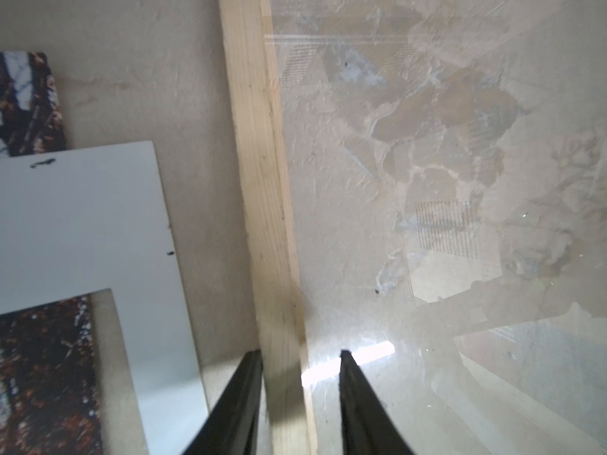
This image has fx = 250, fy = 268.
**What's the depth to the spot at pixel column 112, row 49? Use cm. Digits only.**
9.1

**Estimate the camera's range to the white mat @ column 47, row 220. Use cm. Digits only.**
9.0

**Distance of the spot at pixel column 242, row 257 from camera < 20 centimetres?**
yes

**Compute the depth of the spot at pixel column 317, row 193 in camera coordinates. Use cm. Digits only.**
11.3

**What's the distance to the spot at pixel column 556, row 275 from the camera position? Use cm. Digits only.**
14.5

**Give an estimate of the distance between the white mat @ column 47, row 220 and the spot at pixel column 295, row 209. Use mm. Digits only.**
90

